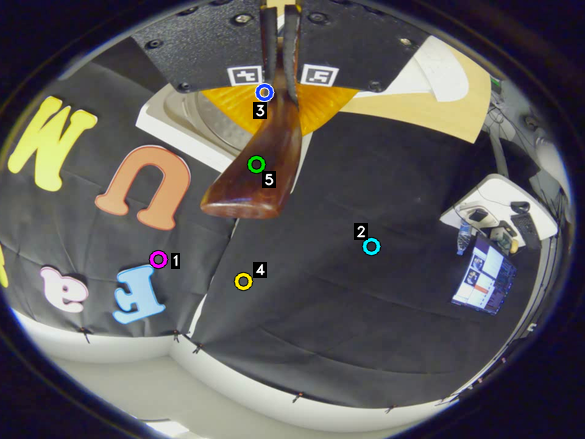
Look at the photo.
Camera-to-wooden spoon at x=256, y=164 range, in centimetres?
7.8
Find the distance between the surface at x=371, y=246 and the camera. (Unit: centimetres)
100.7
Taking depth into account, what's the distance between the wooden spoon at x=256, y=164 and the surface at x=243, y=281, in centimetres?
84.0
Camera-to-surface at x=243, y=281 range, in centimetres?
81.9
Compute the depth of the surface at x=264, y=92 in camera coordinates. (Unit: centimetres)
7.9
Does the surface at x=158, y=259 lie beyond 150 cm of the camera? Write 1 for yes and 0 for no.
0
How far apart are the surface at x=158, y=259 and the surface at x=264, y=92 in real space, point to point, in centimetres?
80.6
